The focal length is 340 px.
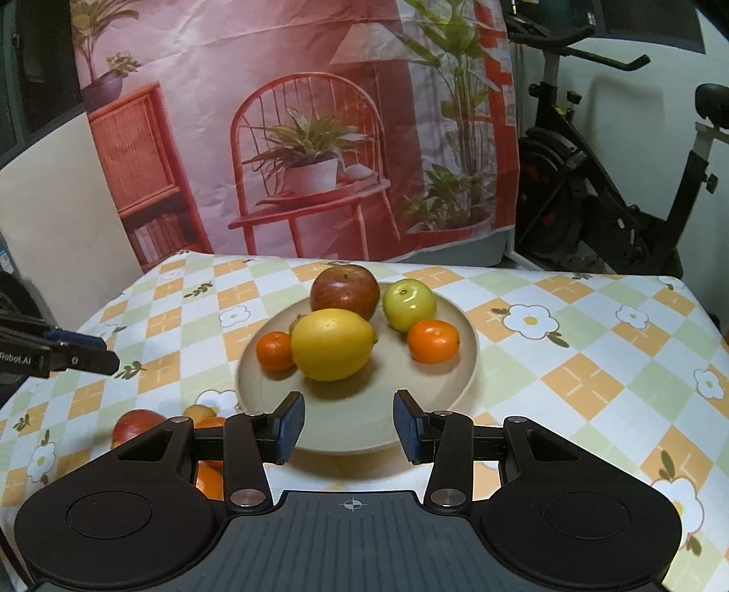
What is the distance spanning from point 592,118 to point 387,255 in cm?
103.2

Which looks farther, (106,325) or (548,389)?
(106,325)

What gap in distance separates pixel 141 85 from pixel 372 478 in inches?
36.21

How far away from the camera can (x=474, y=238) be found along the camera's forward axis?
1.122m

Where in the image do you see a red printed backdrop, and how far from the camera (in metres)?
(296, 136), 0.777 metres

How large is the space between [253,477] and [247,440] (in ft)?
0.060

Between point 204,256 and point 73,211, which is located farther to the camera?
point 73,211

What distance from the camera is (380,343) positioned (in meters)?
0.302

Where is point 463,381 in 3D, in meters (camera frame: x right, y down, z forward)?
(0.081, 0.044, 0.227)

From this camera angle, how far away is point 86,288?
3.392 ft

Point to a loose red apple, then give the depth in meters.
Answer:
[136,423], 0.193 meters

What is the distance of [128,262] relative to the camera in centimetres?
106.4

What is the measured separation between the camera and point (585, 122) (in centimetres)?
93.6

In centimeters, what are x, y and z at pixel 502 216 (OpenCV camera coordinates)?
(55.6, -37.1, 110.3)

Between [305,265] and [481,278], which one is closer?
[481,278]

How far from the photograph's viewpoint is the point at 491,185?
1025mm

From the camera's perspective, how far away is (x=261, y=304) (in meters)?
0.405

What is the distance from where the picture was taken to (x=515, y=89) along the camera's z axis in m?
0.888

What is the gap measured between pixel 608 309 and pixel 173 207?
91.0 centimetres
